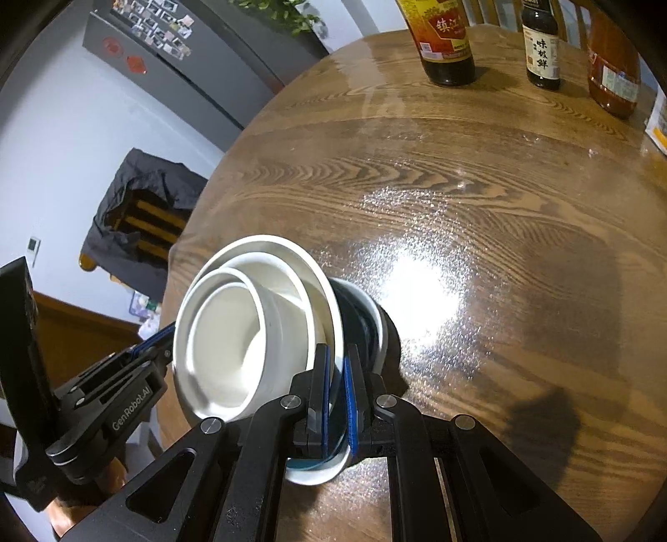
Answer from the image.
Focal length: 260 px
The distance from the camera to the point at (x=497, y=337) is 13.5 centimeters.
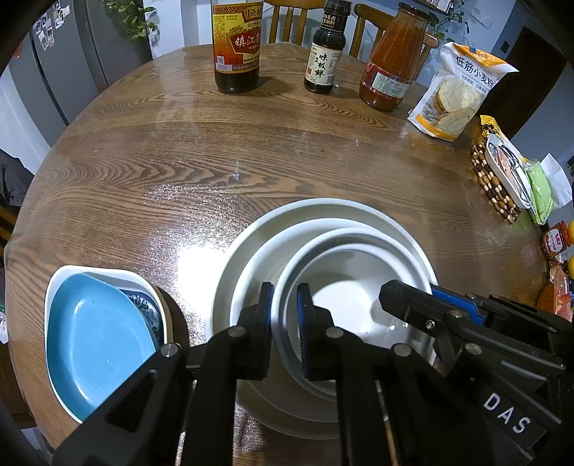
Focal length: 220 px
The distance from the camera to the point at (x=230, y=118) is 23.7 centimeters.
